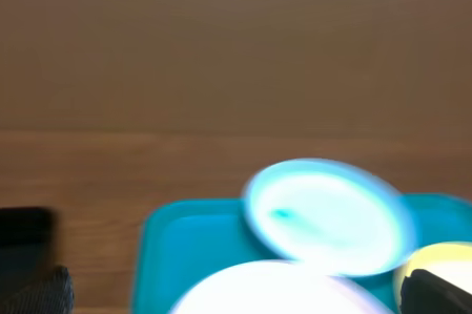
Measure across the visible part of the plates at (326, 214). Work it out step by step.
Real size ~ 18.9 cm
Opposite edges: (246, 186), (414, 246)
Size in the image = sqrt((414 - 246)**2 + (246 - 186)**2) = 178 px
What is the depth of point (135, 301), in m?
0.286
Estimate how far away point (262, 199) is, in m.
0.404
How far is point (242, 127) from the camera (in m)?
0.631
